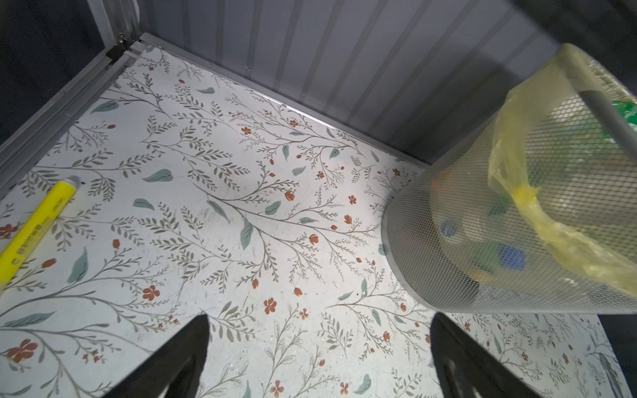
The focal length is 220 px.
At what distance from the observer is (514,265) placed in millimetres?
236

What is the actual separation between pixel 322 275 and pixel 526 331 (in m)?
0.437

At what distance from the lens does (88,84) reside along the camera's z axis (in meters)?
0.320

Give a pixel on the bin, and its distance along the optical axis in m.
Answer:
(448, 241), 0.289 m

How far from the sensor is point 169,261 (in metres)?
0.254

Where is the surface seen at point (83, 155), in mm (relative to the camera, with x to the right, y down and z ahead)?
(-278, -49, 264)

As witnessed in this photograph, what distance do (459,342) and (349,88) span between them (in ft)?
1.455

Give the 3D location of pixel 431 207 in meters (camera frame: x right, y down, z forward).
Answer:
(0.156, 0.011, 0.307)

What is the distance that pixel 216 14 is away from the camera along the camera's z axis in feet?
1.198

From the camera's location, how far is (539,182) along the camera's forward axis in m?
0.188

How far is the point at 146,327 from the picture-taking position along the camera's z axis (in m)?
0.223

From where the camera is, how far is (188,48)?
41.7 centimetres

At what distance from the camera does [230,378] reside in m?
0.232

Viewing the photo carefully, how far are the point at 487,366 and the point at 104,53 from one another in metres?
0.580

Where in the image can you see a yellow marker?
[34, 228]

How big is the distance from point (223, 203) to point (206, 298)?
11.3 centimetres

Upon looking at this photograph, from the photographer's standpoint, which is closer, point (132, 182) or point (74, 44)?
point (132, 182)

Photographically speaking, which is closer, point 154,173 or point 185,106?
point 154,173

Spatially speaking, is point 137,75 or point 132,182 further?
point 137,75
